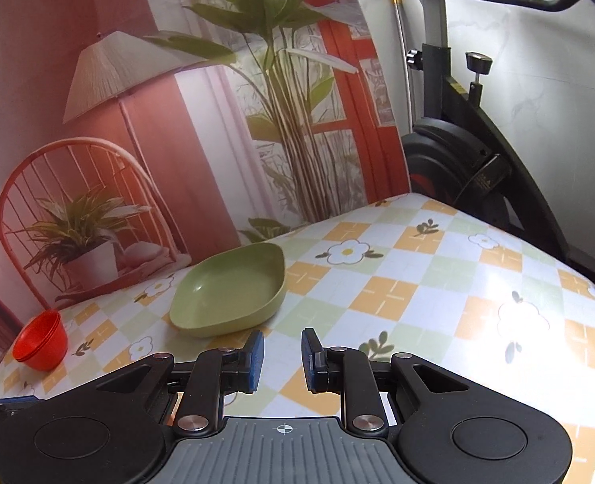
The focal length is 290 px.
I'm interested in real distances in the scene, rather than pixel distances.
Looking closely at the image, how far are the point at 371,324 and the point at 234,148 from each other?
416 mm

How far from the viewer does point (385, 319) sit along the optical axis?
27.3 centimetres

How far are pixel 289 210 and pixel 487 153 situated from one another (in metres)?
0.430

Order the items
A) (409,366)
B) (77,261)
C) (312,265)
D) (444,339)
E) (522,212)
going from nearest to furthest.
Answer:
(409,366)
(444,339)
(312,265)
(522,212)
(77,261)

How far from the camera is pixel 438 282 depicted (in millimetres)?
292

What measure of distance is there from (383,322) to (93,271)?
608 millimetres

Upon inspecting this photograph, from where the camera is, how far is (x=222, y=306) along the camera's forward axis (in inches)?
14.13

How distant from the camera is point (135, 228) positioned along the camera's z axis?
0.552 metres

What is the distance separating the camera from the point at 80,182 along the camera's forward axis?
1.516 feet

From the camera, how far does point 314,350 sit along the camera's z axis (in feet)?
0.342

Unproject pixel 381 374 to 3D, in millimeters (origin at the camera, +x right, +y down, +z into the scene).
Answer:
(27, 41, 85)

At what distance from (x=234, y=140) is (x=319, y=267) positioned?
0.311 metres

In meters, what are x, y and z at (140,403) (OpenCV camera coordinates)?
(-0.037, 0.038, 0.056)

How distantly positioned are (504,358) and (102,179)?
65.7 centimetres

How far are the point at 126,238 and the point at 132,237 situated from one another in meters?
0.015

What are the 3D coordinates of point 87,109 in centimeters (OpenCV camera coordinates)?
(-37.4, -25.2, 40.3)

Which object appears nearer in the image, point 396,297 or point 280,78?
point 396,297

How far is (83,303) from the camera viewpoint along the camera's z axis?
1.622 feet

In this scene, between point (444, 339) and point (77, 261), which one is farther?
point (77, 261)

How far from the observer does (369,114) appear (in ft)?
1.845

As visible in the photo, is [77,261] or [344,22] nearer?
[344,22]

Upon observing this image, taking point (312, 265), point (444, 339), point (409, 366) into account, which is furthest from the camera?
point (312, 265)

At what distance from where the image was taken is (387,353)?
9.41 inches
